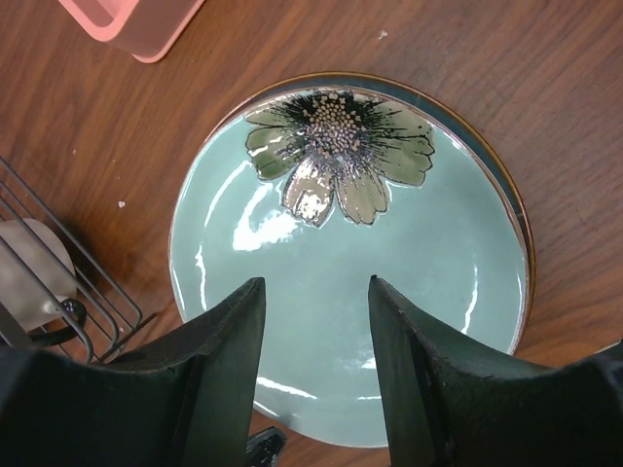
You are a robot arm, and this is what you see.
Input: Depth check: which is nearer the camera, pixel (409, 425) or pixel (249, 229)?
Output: Pixel (409, 425), by the look of it.
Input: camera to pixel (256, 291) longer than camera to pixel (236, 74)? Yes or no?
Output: No
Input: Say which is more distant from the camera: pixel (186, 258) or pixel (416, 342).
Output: It would be pixel (186, 258).
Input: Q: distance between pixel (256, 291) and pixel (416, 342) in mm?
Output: Estimated: 62mm.
